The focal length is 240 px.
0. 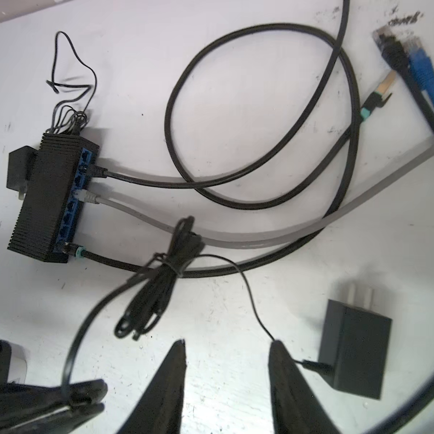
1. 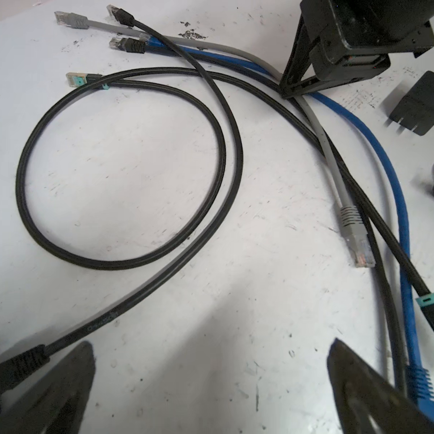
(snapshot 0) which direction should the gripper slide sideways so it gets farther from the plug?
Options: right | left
left
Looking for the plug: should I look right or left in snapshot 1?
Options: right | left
right
